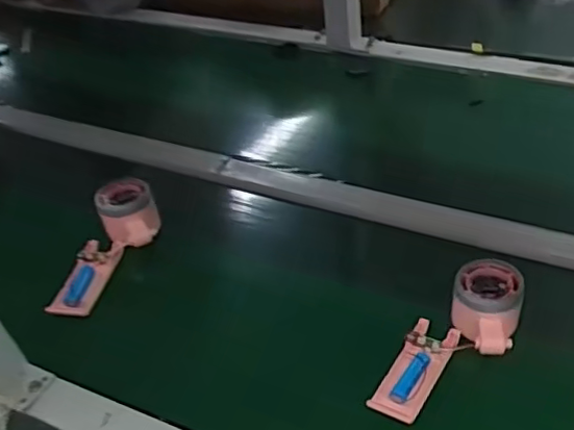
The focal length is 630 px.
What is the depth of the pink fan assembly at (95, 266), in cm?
60.8
